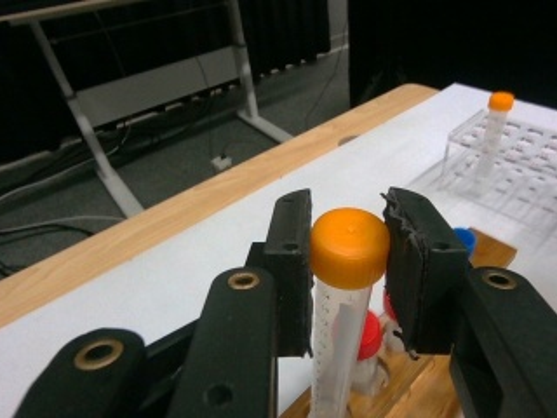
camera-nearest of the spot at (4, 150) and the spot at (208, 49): the spot at (4, 150)
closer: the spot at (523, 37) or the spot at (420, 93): the spot at (420, 93)
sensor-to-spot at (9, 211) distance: 1.63 m
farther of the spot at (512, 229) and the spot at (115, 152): the spot at (115, 152)
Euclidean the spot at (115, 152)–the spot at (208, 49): 0.76 m
